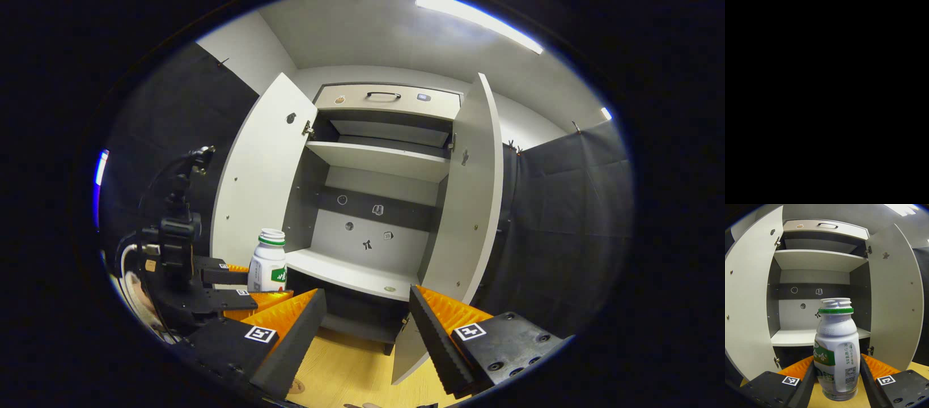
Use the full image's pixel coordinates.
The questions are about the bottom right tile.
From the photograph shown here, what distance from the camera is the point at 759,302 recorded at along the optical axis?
10.67 inches

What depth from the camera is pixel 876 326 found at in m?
0.40

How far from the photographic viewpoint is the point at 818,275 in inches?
24.94

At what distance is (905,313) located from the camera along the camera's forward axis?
0.26 meters

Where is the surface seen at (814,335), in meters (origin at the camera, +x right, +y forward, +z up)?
(-0.063, 0.471, -0.164)

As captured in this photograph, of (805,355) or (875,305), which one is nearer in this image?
(875,305)

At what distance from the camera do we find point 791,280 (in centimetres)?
59.9

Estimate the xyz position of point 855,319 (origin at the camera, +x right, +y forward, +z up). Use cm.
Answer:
(18.3, 61.1, -9.6)

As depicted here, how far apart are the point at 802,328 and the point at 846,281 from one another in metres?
0.47

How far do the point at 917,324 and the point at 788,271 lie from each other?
741mm

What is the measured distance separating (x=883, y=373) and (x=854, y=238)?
66.4 centimetres

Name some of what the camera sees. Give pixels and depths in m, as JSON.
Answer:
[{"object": "white bottle", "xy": [837, 351], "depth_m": 0.082}]

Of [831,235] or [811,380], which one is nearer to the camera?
[811,380]

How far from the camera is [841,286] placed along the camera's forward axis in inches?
26.12

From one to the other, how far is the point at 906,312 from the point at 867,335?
241 mm

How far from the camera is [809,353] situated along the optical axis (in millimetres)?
588

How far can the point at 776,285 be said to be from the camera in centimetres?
52.0

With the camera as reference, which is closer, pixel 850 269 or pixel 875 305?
pixel 875 305
